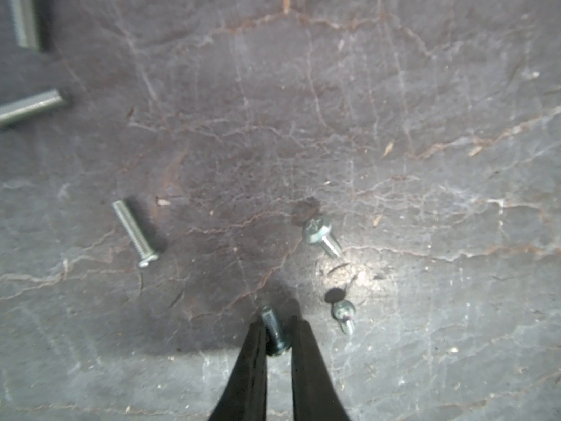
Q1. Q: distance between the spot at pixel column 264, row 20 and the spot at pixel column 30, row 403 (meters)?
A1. 0.160m

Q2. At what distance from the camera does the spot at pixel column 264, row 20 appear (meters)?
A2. 0.067m

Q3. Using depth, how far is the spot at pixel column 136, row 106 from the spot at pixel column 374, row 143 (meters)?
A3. 0.077m

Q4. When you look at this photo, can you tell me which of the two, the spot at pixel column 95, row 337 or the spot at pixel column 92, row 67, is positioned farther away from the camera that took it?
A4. the spot at pixel column 95, row 337

